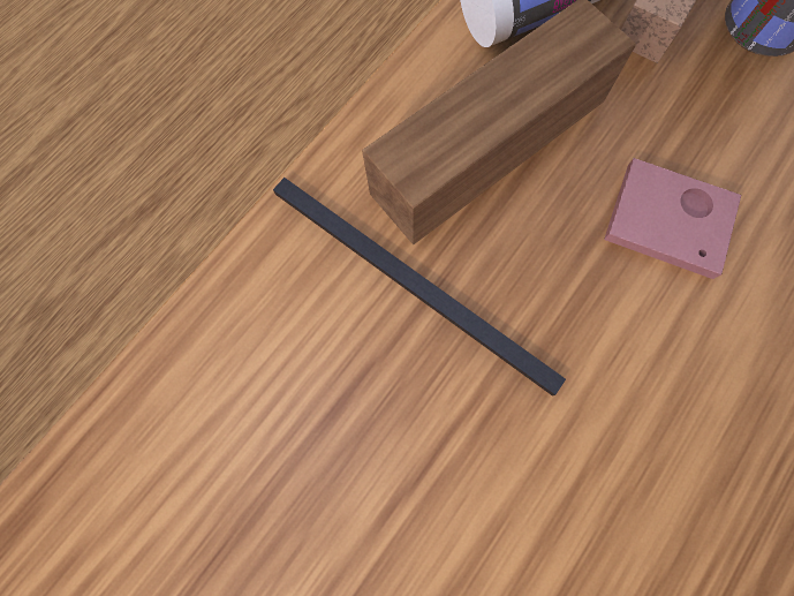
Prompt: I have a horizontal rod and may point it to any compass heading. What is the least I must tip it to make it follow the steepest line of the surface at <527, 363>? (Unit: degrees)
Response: 1

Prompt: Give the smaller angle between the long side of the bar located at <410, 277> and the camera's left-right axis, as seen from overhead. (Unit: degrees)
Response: 37

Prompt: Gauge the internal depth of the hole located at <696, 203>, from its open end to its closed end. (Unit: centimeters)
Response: 0.7

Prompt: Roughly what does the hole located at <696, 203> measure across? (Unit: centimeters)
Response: 2.3

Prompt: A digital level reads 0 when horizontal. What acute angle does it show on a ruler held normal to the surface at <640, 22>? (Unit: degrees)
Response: 0

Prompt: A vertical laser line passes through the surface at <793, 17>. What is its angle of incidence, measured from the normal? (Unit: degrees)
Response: 90

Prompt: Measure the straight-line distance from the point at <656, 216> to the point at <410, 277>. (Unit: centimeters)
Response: 17.8

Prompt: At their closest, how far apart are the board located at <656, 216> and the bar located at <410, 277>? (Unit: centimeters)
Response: 10.2

